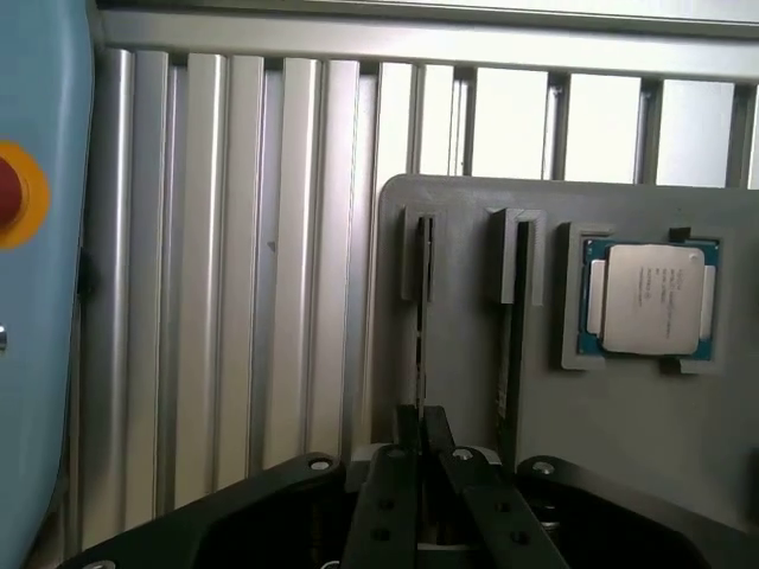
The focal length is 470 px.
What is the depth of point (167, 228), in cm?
20.0
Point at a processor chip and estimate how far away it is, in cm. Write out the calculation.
Position in the image: (655, 281)
Opposite edges: (650, 353), (656, 244)
Span in pixels = √((656 - 650)² + (353 - 244)²) = 109 px
Real span ≈ 4.2 cm
Distance from the camera = focal length · real span / span in pixels = 470 · 4.2 / 109 = 18.1 cm
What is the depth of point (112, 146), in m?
0.20
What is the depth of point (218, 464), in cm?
20.2
